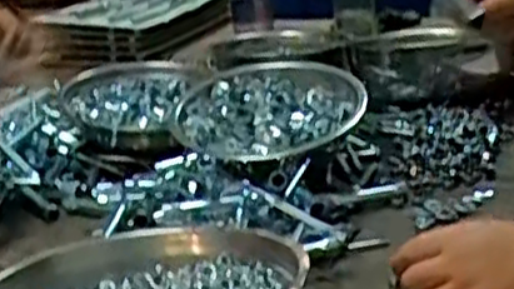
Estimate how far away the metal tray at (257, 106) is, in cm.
99.4
